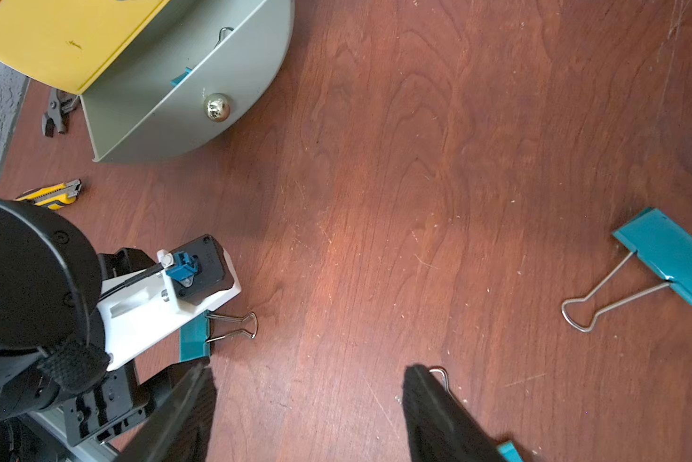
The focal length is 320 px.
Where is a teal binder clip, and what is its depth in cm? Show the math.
Position in the image: (197, 338)
Endpoints: (179, 344), (255, 314)
Apparent span = √((255 - 179)² + (344 - 314)²) = 82 px
Actual span ≈ 7.6 cm
Depth = focal length × actual span / apparent span = 320 × 7.6 / 82 = 29.7 cm
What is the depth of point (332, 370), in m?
0.26
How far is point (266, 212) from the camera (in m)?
0.31
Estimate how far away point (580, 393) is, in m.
0.20
